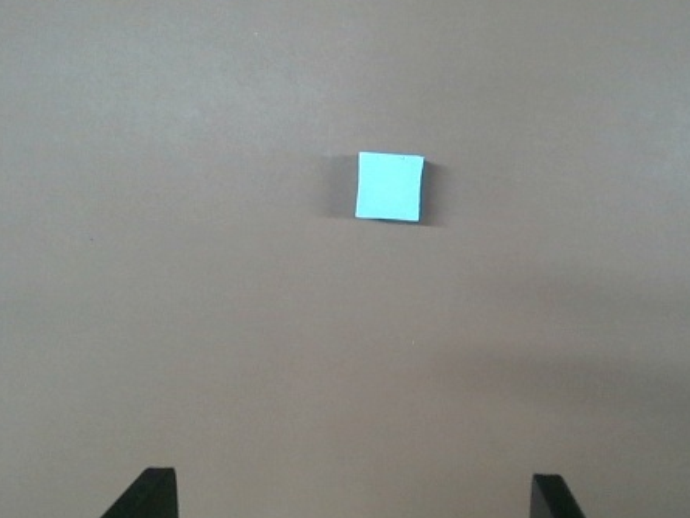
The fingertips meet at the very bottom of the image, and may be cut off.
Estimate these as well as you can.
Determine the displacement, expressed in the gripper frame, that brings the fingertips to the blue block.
Right 0.007 m, up 0.113 m, forward 0.398 m.
